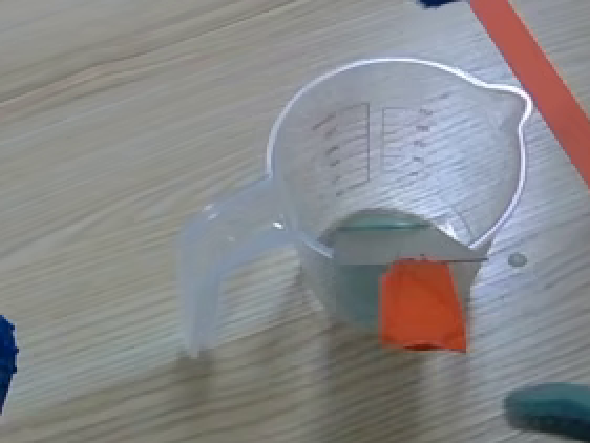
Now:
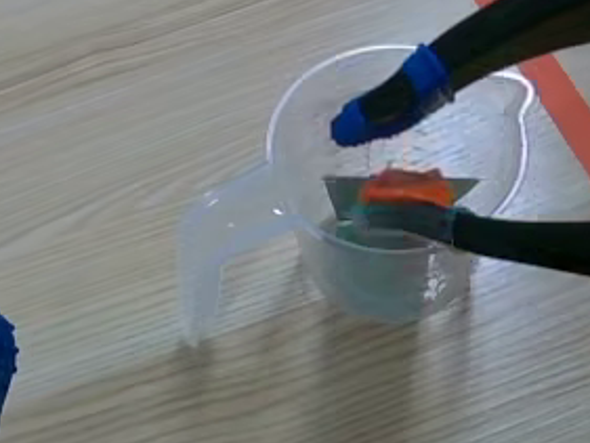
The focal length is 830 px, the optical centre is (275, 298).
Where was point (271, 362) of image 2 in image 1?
[271, 372]
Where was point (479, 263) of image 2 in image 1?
[478, 274]
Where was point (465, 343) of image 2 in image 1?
[464, 353]
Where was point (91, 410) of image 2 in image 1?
[91, 420]
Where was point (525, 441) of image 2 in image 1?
out of view
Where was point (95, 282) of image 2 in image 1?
[95, 292]
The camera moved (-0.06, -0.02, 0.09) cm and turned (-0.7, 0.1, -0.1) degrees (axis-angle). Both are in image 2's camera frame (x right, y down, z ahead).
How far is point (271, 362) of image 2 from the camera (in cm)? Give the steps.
Match in image 1: (271, 372)
Lens distortion: small
With the camera's turn undone = (271, 372) rotated by (0.7, -0.1, 0.1) degrees = (269, 362)
Shift in x = 269 − 271 = -2 px, too small to triangulate
Depth ≈ 35.7 cm
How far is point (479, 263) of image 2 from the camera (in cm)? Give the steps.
Match in image 1: (478, 274)
Lens distortion: small
With the camera's turn undone = (478, 274) rotated by (0.7, -0.1, 0.1) degrees = (477, 264)
Shift in x = 477 − 479 = -2 px, too small to triangulate
Depth ≈ 37.0 cm
